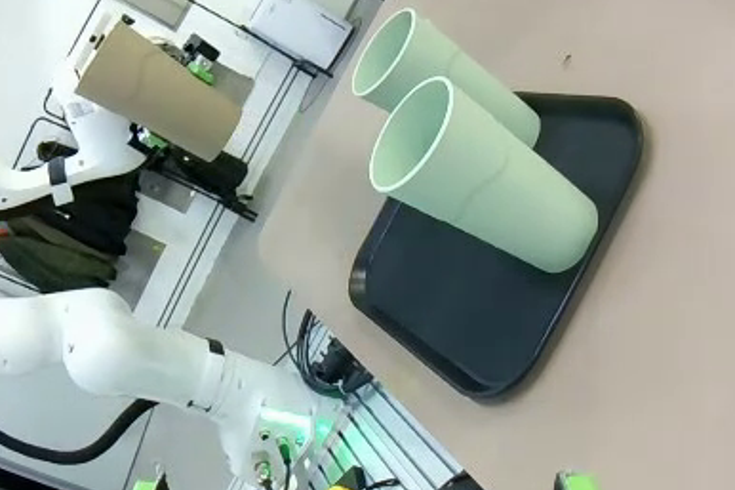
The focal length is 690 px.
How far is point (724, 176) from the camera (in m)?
0.407
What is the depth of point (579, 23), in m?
0.611
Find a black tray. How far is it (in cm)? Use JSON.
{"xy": [467, 307], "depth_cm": 59.4}
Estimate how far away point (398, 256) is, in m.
0.726
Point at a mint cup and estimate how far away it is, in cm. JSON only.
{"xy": [442, 159], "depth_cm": 41.7}
